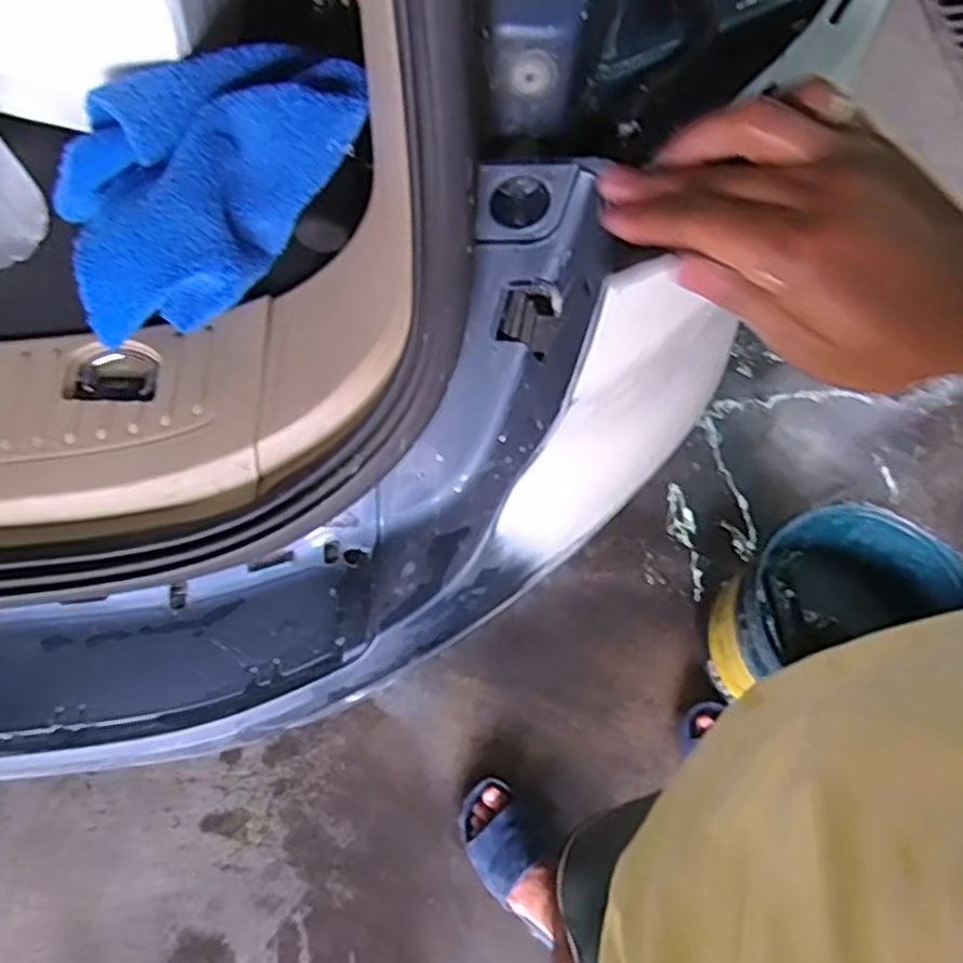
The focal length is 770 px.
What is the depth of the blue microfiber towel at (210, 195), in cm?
50.6
